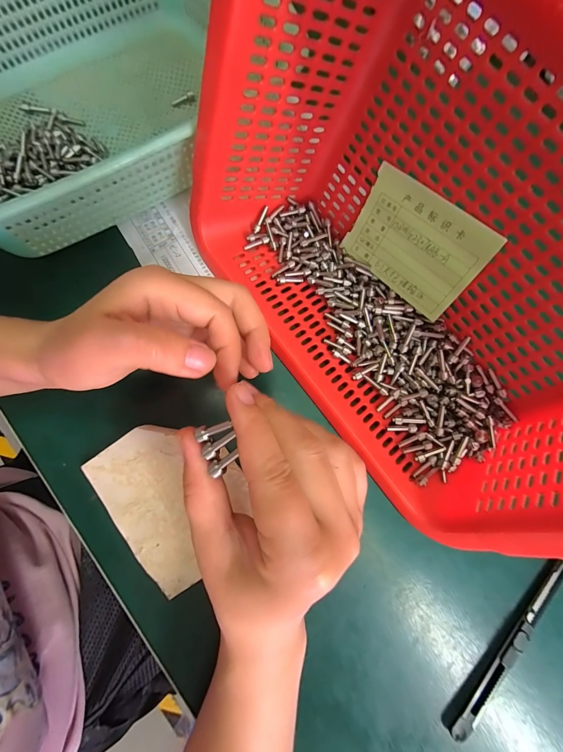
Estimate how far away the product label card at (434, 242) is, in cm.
22.8
